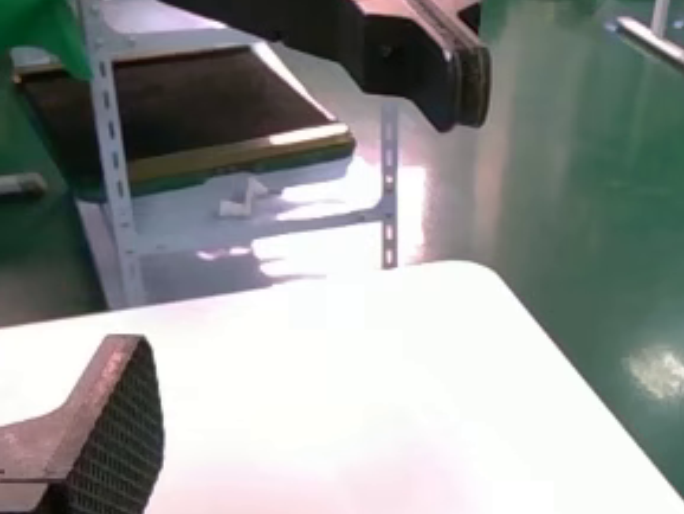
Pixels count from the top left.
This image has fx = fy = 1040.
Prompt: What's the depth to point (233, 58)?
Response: 83.8 in

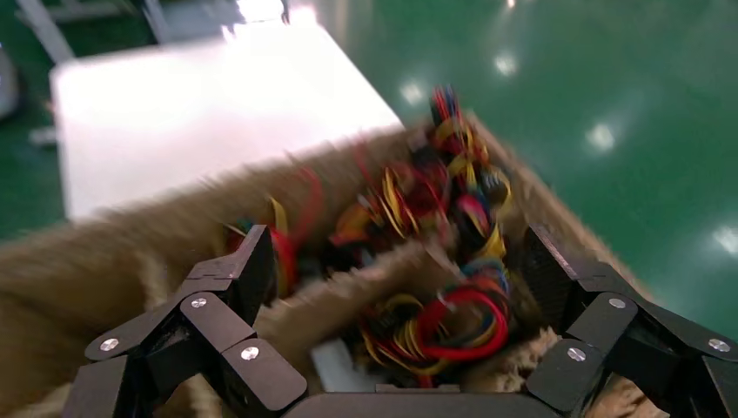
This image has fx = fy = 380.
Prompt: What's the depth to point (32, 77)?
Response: 63.7 in

